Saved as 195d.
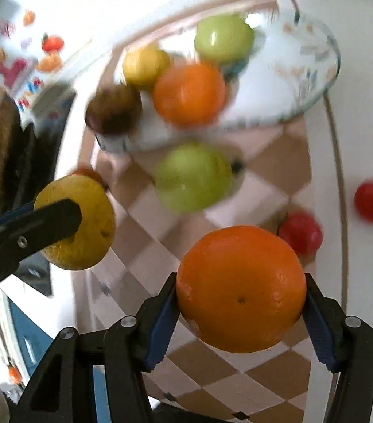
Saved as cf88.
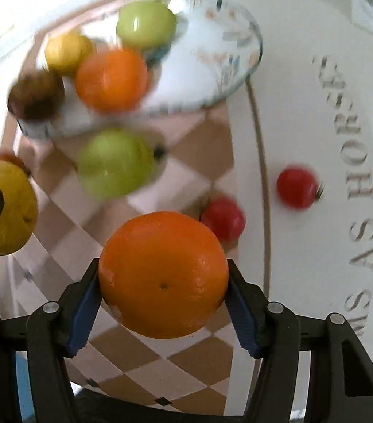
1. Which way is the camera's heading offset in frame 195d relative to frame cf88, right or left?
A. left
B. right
A. left
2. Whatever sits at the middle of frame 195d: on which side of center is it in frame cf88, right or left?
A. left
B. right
A. left
